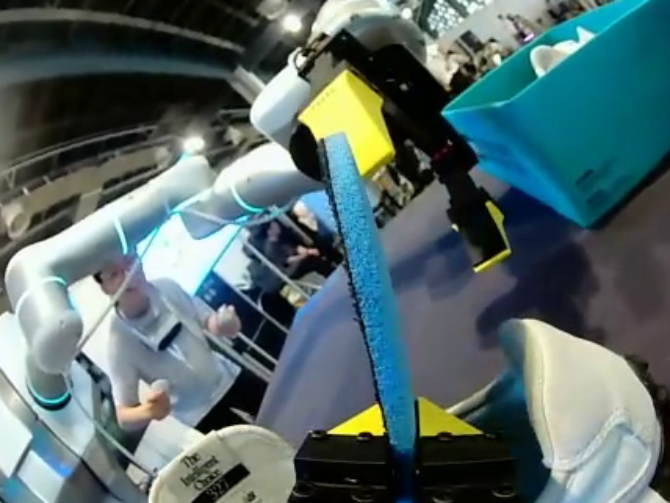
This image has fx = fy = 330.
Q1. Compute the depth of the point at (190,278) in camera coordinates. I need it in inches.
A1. 89.7 inches from the camera.

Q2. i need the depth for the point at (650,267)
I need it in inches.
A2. 5.9 inches.

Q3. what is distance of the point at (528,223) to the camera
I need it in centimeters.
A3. 32.5 centimeters or so.

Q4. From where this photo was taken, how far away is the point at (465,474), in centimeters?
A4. The point at (465,474) sits about 6.2 centimeters away.

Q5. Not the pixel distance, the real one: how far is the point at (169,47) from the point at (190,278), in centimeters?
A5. Straight line: 466.9 centimeters.

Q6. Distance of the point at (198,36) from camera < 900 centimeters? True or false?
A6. true

